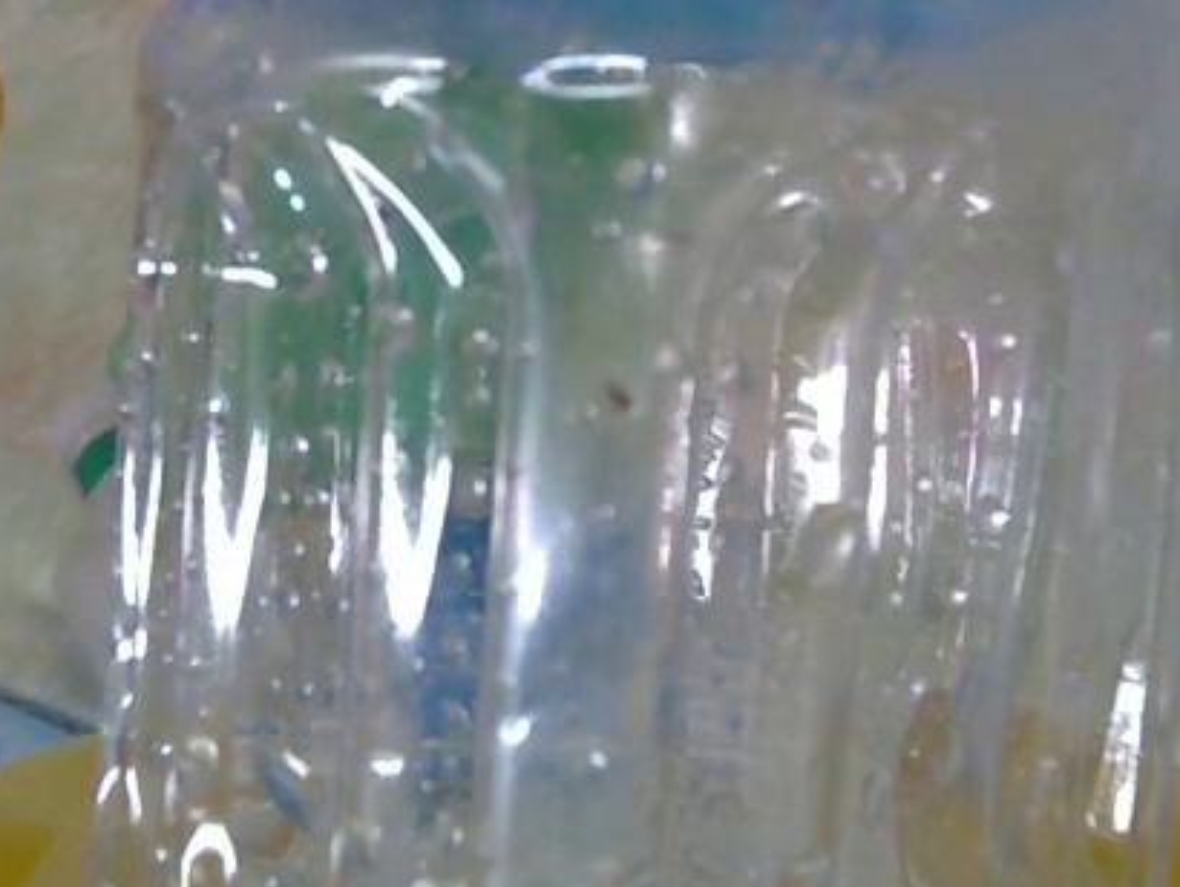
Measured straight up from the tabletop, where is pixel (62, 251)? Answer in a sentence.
Relative to the tabletop, the height of pixel (62, 251) is 0.0 cm.
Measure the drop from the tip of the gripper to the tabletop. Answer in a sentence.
The tool tip's height over the tabletop is 18.6 cm.
